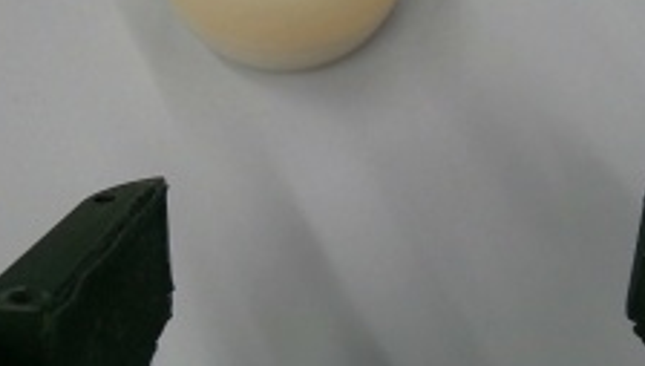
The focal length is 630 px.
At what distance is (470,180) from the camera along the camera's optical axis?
159 mm

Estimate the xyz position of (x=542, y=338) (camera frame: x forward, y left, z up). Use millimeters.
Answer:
(148, -52, -37)

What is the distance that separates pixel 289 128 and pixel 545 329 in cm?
8.1

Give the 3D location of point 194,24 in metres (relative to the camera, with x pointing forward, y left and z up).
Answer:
(0.152, 0.031, 0.039)

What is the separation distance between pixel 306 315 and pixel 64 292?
90mm

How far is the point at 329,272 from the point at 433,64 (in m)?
0.063

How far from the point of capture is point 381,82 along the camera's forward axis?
168 mm

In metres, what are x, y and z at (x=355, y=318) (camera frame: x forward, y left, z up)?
(0.151, -0.008, -0.032)

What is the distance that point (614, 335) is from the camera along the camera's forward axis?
0.148 meters

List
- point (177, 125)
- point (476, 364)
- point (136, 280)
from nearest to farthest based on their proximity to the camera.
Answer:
1. point (136, 280)
2. point (476, 364)
3. point (177, 125)

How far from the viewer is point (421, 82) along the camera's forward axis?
0.168m

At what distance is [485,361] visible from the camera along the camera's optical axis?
0.147 m

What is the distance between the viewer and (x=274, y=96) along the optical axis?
0.168 m

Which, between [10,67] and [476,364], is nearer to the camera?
[476,364]

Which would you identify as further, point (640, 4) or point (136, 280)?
point (640, 4)

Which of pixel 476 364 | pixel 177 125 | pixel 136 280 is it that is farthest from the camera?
pixel 177 125

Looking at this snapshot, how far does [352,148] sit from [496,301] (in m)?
0.052

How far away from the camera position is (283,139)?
0.540ft

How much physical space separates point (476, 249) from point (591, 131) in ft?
0.147

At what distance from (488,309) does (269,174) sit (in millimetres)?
64

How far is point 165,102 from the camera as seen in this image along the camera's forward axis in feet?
0.556

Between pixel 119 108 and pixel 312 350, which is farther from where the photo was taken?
pixel 119 108

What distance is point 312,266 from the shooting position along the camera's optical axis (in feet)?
0.509
